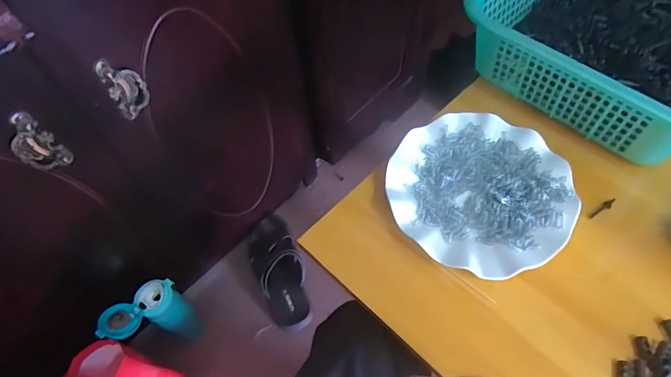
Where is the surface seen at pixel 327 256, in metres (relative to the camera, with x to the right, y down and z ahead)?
(-0.008, 0.068, 0.423)

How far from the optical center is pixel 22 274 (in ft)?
1.85

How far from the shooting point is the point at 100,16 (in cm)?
44.8

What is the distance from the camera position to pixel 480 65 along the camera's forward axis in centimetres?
52.9

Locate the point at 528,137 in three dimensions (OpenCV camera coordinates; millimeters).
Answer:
(210, -56, 466)

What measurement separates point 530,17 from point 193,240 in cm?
69.3

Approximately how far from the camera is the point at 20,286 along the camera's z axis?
57.3cm

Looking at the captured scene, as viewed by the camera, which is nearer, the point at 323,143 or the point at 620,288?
the point at 620,288

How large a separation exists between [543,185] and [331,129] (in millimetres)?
536

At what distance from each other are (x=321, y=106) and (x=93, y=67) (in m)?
0.43

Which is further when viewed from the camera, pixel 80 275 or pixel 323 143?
pixel 323 143

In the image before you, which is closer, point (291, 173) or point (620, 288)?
point (620, 288)

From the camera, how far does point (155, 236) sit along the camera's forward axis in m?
0.77

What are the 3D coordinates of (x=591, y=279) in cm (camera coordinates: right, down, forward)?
(24.2, 8.6, 40.5)

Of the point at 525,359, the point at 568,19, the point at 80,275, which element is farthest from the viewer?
the point at 80,275

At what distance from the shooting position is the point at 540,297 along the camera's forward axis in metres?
0.39

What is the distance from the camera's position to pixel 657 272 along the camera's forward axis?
0.41 m

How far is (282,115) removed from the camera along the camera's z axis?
793mm

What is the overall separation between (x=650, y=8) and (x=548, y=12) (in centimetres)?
12.7

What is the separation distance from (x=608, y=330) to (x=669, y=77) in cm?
30.1

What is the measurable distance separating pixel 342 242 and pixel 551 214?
0.21 metres

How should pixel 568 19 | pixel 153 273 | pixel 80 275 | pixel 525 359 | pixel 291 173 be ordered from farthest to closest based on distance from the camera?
pixel 291 173, pixel 153 273, pixel 80 275, pixel 568 19, pixel 525 359

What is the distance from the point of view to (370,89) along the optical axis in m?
0.93
